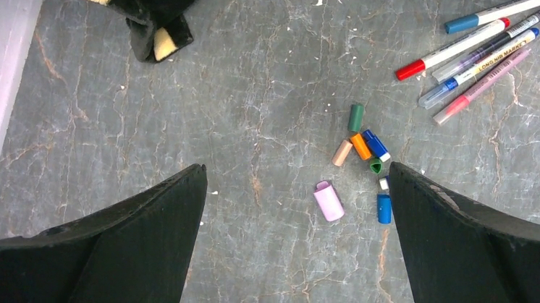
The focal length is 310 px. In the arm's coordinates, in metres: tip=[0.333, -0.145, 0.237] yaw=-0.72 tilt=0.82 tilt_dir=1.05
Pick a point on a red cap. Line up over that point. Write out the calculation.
Red cap: pixel (415, 67)
Going straight down, the gripper lands at: (337, 129)
Error right in the image ≈ 0.085 m
Error up in the image ≈ 0.070 m
Image right, in the arm's axes = (cos(yaw), sin(yaw)) = (cos(-0.72), sin(-0.72)) = (0.752, -0.659)
Image up, in the arm's axes = (-sin(yaw), cos(yaw)) = (0.659, 0.752)
Move = error right * image right + error up * image up = 0.085 * (0.752, -0.659) + 0.070 * (0.659, 0.752) = (0.110, -0.003) m
New position = tip + move = (0.333, -0.145) + (0.110, -0.003) = (0.443, -0.148) m
Length of the move = sqrt(0.110^2 + (-0.003)^2) = 0.110 m
Lined up to begin with (within 0.02 m)? 0.110 >= 0.02, so no
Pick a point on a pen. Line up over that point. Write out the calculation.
Pen: pixel (462, 100)
Going straight down, the gripper lands at: (337, 129)
Error right in the image ≈ 0.134 m
Error up in the image ≈ 0.032 m
Image right, in the arm's axes = (cos(yaw), sin(yaw)) = (cos(-0.72), sin(-0.72)) = (0.752, -0.659)
Image up, in the arm's axes = (-sin(yaw), cos(yaw)) = (0.659, 0.752)
Move = error right * image right + error up * image up = 0.134 * (0.752, -0.659) + 0.032 * (0.659, 0.752) = (0.122, -0.064) m
New position = tip + move = (0.333, -0.145) + (0.122, -0.064) = (0.455, -0.209) m
Length of the move = sqrt(0.122^2 + (-0.064)^2) = 0.138 m
Lined up to begin with (within 0.02 m)? 0.138 >= 0.02, so no
